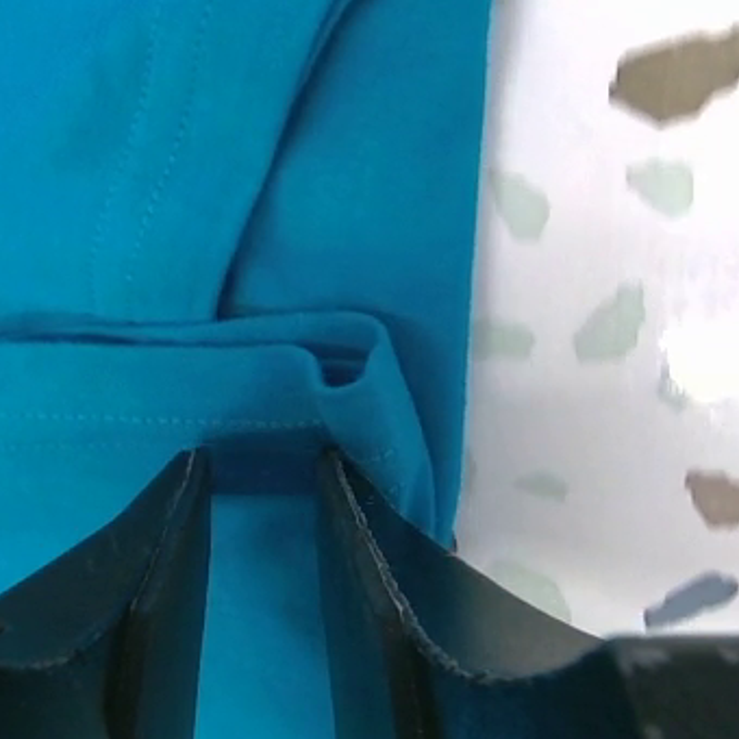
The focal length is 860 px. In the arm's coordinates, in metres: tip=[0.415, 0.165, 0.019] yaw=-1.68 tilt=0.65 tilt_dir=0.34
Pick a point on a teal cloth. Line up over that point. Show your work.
Teal cloth: pixel (3, 172)
Where the gripper would land: (261, 472)
Gap right in the picture: about -0.044 m
Gap up in the picture: about 0.051 m
Picture right, in the arm's axes = (cos(yaw), sin(yaw)) = (cos(-1.68), sin(-1.68)) = (-0.109, -0.994)
Picture up, in the arm's axes = (-sin(yaw), cos(yaw)) = (0.994, -0.109)
Move = gap right * picture right + gap up * picture up = -0.044 * (-0.109, -0.994) + 0.051 * (0.994, -0.109) = (0.055, 0.038) m
Goal = tip + move = (0.415, 0.165) + (0.055, 0.038) = (0.470, 0.203) m
Distance to move = sqrt(0.055^2 + 0.038^2) = 0.067 m
Lined up before moving (within 0.02 m)? 0.067 >= 0.02, so no
